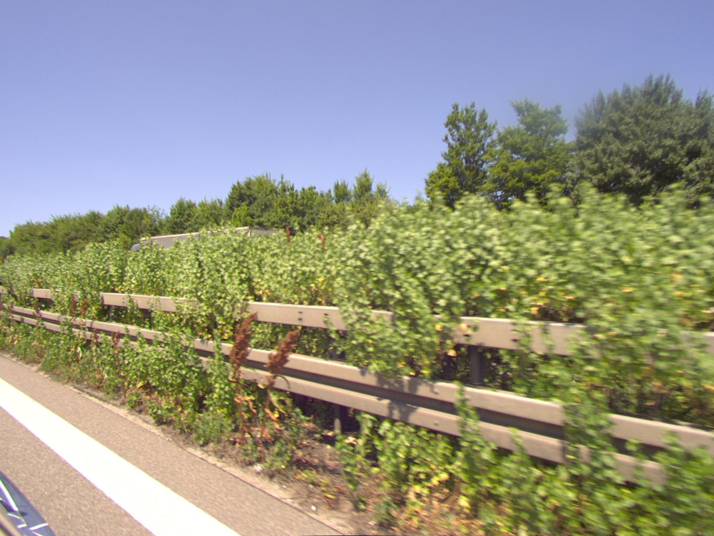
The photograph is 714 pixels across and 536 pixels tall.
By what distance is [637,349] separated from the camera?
83.6 inches

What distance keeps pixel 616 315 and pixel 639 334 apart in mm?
420

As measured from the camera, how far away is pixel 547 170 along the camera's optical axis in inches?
1026

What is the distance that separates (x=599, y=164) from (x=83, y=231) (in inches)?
3212

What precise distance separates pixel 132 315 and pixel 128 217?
67048mm

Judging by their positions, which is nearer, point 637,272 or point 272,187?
point 637,272

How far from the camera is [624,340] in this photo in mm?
2118

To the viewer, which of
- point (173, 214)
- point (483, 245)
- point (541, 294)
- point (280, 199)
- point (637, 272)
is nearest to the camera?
point (637, 272)

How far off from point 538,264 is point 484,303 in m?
0.41

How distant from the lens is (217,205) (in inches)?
2194

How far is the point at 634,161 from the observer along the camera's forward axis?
22.4 meters

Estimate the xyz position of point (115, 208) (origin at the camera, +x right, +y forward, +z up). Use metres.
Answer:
(-38.10, 70.14, 9.18)

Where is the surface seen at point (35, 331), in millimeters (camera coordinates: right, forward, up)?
(-6958, 9592, -1329)

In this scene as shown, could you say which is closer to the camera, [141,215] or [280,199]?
[280,199]

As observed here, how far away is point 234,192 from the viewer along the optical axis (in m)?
47.4

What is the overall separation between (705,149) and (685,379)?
24.3 metres

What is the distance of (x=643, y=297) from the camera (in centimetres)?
227

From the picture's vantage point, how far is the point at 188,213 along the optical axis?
54.2 m

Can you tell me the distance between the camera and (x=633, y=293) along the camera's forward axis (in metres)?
2.09

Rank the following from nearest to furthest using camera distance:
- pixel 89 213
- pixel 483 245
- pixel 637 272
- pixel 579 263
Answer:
1. pixel 637 272
2. pixel 579 263
3. pixel 483 245
4. pixel 89 213

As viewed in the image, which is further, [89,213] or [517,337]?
[89,213]

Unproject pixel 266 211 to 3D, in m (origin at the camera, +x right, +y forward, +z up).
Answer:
(-9.15, 44.69, 5.47)

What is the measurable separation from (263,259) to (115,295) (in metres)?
3.38
